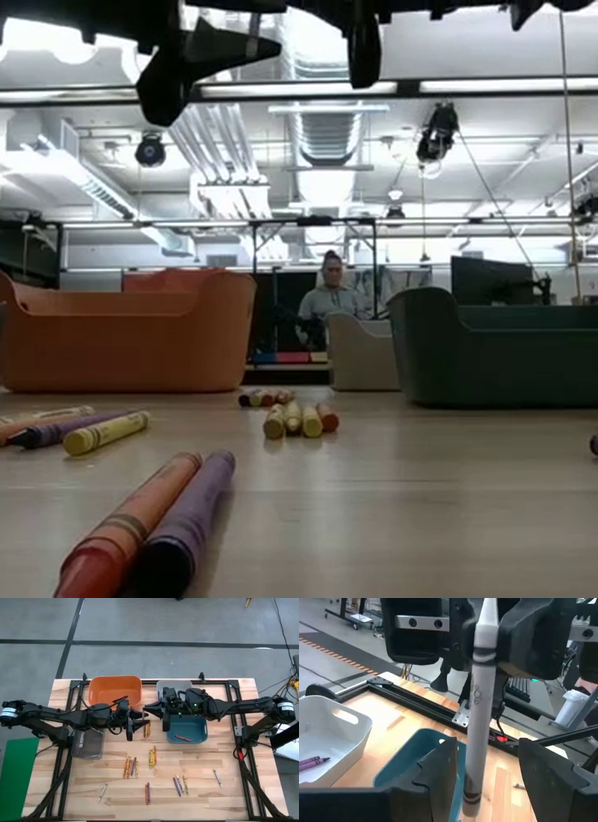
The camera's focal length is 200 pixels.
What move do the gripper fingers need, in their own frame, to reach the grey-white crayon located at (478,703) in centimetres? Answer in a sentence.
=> Measured from the fingertips in the gripper frame, the grey-white crayon located at (478,703) lies 0.7 centimetres left, 3.1 centimetres up and 2.1 centimetres back.
